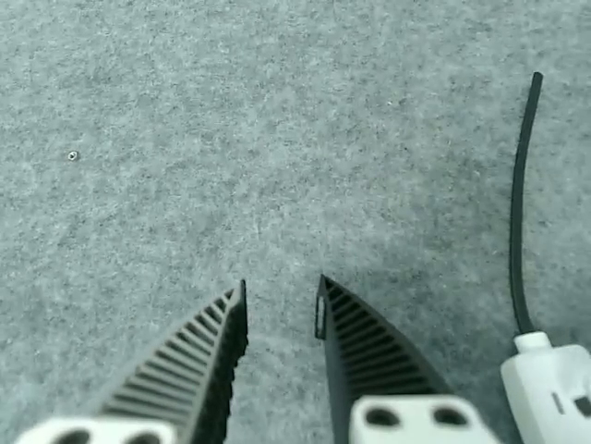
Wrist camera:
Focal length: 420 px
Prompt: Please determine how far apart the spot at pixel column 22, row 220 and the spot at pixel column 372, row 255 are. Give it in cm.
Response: 18.1 cm

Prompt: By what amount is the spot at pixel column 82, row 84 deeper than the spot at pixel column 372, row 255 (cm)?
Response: 6.1 cm

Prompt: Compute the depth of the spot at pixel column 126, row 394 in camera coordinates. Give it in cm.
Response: 8.2 cm

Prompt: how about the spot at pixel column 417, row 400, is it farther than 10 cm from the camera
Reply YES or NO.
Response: NO

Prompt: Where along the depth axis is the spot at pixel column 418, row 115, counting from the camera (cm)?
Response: 21.7 cm

